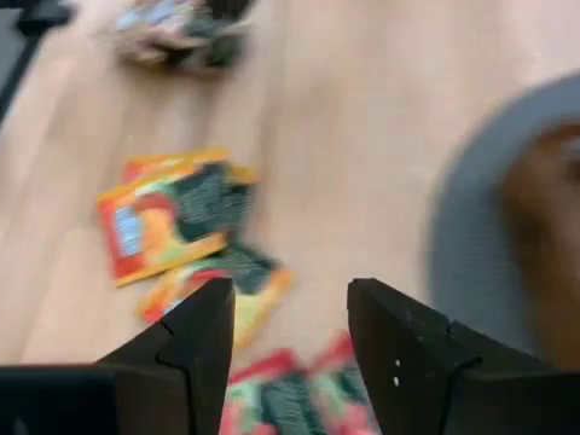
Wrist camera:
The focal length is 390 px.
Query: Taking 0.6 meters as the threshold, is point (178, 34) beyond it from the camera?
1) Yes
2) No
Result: 2) No
